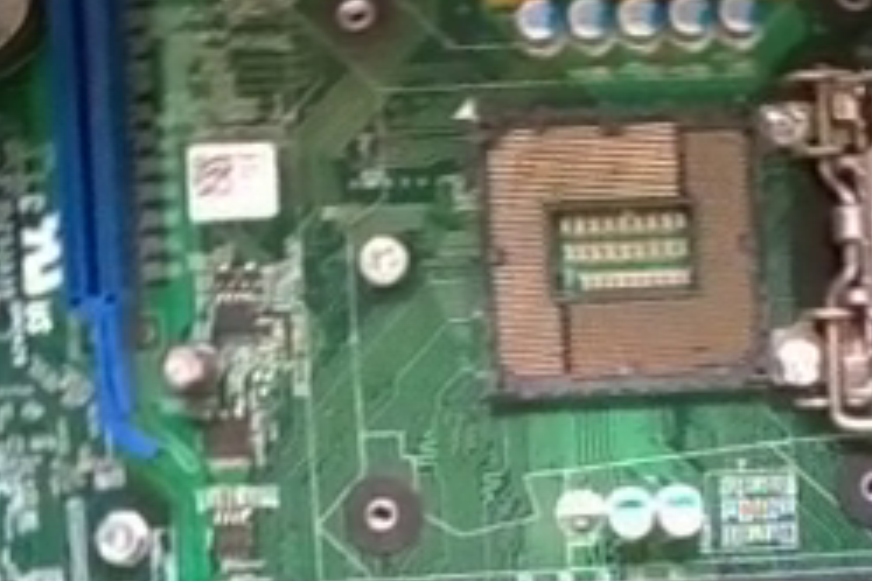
Is a gripper opening of 71 millimeters wide enough to fit around the processor socket? (yes/no)

yes

Compared to the motherboard located at (386, 435), is the processor socket more to the left or to the right in this photo?

right

In the image, should the processor socket move up or down to reach the motherboard located at (386, 435)?

down

